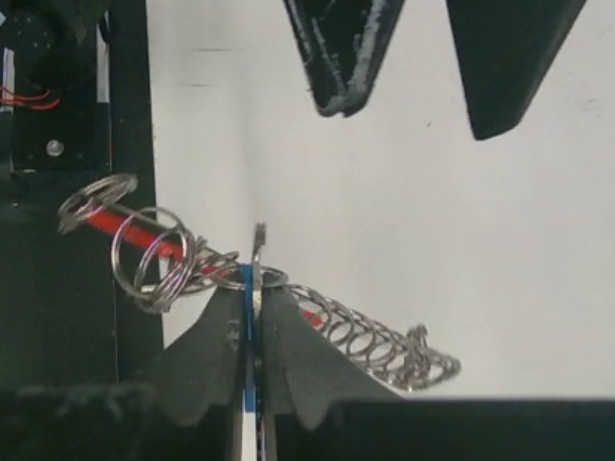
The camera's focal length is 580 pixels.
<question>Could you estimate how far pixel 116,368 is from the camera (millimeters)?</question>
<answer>Maybe 429 mm.</answer>
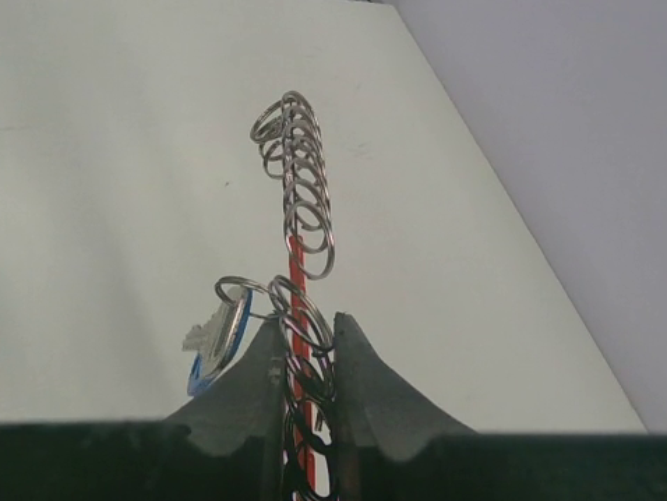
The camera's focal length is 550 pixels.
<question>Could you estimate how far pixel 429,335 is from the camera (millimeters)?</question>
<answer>Maybe 591 mm.</answer>
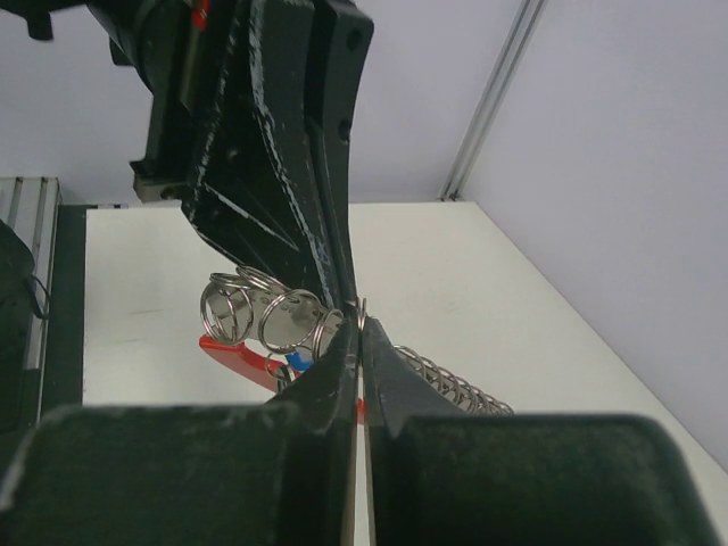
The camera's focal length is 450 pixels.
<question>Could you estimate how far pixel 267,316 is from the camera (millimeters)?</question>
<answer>Maybe 169 mm.</answer>
